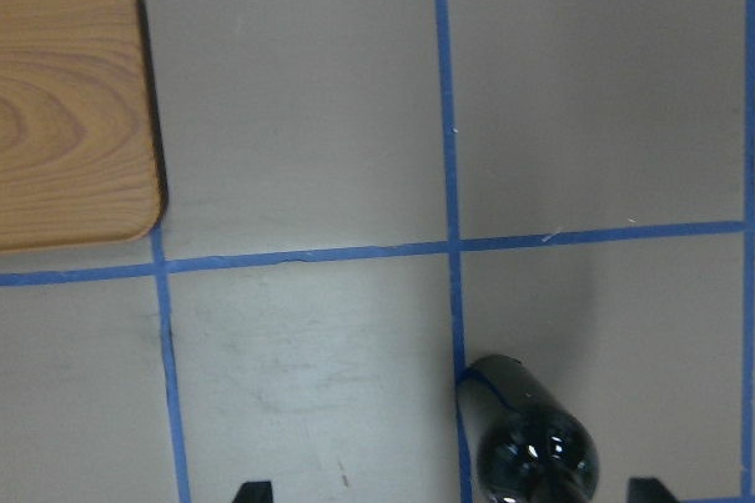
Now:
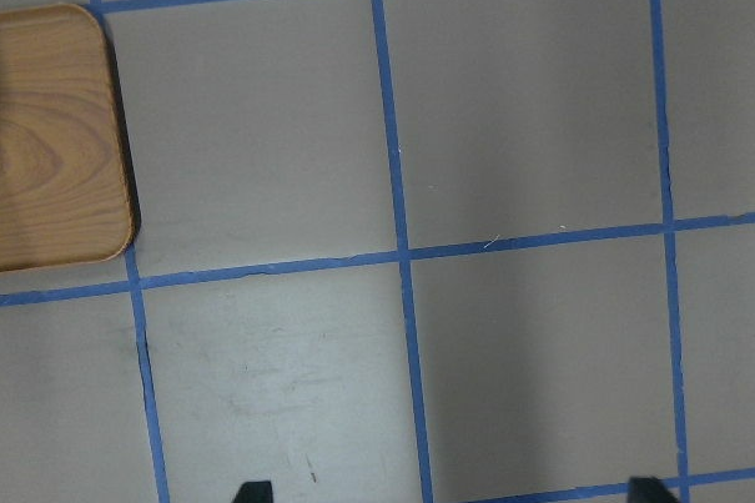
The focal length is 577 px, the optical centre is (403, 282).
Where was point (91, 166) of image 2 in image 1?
[116, 136]
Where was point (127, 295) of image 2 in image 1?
[152, 279]
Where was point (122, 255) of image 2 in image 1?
[148, 235]
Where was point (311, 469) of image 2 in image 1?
[343, 473]
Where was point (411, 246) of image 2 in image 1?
[462, 236]
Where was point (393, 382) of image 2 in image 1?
[436, 384]
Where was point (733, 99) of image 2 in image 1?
out of view
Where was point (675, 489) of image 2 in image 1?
out of view
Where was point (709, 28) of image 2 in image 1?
out of view
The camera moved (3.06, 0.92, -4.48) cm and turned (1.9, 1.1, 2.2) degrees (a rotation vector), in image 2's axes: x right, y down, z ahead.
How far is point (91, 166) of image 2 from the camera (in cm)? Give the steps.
Same point in image 1: (116, 136)
Lens distortion: small
With the camera's turn undone = (116, 136) rotated by (-1.9, -1.1, -2.2) degrees = (99, 166)
Parallax in x = 99 - 91 = 8 px, too small to triangulate
Depth by eye ≈ 50.3 cm
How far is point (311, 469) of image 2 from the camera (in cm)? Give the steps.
Same point in image 1: (343, 473)
Lens distortion: small
With the camera's turn undone = (343, 473) rotated by (-1.9, -1.1, -2.2) degrees = (339, 497)
Parallax in x = 339 - 311 = 28 px
Pixels from centre = 339 - 403 = -64 px
Depth = (focal length · move right - pixels from centre · move ahead) / parallax = (577 · 3.06 - (-64) · (-4.48)) / 28 = (1765.62 - 286.72) / 28 = 1478.9 / 28 = 52.8 cm
